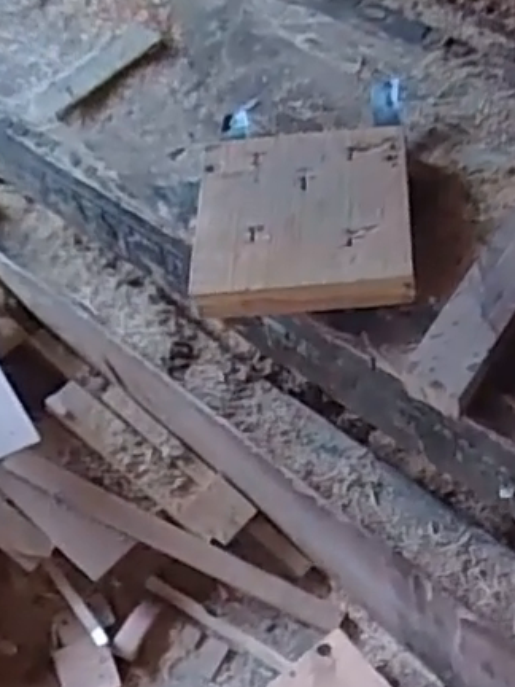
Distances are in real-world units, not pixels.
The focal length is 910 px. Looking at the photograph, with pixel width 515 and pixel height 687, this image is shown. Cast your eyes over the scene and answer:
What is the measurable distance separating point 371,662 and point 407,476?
0.365 meters

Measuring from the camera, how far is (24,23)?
1203 mm

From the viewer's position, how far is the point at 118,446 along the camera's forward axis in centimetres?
149.2

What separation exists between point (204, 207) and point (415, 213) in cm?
21.0

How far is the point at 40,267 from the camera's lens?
4.889ft

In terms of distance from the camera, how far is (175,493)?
1.472 metres

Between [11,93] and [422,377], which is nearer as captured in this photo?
[422,377]

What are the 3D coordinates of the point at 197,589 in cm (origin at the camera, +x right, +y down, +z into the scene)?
(-9.5, 39.6, 146.7)

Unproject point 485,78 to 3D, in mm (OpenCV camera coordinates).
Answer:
(252, -289, 1009)

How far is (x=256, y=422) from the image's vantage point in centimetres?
124.2

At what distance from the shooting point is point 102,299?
1.412 meters

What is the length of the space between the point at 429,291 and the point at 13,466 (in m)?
0.847

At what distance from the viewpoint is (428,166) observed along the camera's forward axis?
95.5cm

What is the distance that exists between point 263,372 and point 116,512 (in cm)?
35.9

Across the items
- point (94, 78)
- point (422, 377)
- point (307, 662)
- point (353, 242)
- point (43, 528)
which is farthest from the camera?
point (43, 528)

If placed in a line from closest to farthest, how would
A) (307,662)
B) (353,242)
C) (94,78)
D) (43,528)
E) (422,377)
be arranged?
(422,377)
(353,242)
(94,78)
(307,662)
(43,528)

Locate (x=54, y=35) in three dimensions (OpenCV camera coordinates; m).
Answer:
(-0.235, -0.362, 1.175)

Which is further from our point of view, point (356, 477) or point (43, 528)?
point (43, 528)

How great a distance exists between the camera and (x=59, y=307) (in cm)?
145.9

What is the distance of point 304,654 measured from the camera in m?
1.336

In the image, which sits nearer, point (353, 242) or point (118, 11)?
point (353, 242)

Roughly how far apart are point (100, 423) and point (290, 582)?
0.395 metres

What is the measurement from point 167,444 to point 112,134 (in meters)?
0.576
